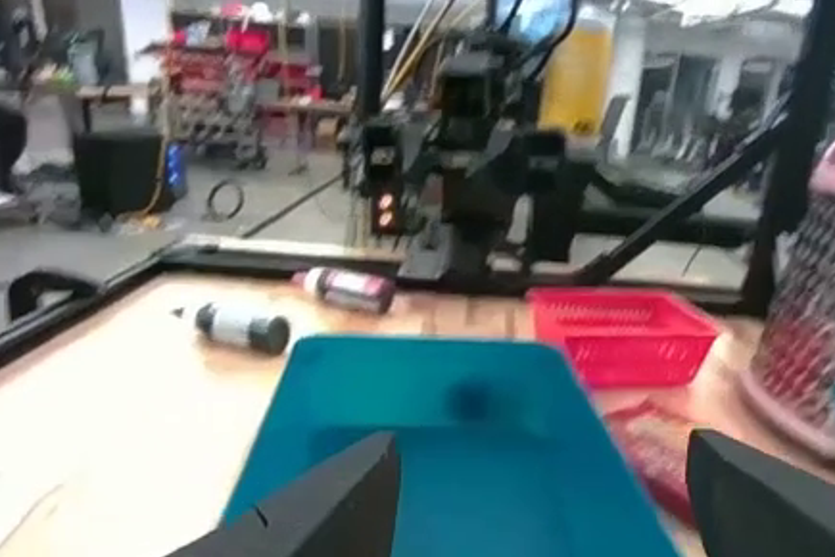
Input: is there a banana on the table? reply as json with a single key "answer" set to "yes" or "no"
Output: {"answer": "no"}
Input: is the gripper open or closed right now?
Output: the gripper is open.
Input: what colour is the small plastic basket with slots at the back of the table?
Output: pinkish red
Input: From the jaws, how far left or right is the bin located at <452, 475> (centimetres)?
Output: 3.8 cm left
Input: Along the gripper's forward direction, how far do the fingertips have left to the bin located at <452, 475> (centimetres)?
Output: 25.4 cm
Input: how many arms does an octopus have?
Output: eight arms
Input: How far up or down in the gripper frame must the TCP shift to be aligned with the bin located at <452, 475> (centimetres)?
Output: 16.3 cm down
